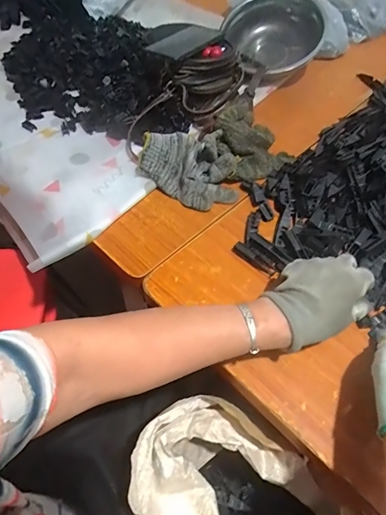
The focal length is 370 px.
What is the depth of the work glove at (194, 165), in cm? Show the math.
Edge pixels: (137, 167), (236, 167)
Actual size ≈ 15.1 cm
Size in pixels = 236 − 137 = 99 px
Depth = focal length × actual size / size in pixels = 370 × 15.1 / 99 = 56.4 cm
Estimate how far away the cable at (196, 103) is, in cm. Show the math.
Edge pixels: (233, 49), (132, 161)
Actual size ≈ 25.8 cm
Size in pixels = √((233 − 132)² + (161 − 49)²) = 151 px
Depth = focal length × actual size / size in pixels = 370 × 25.8 / 151 = 63.2 cm
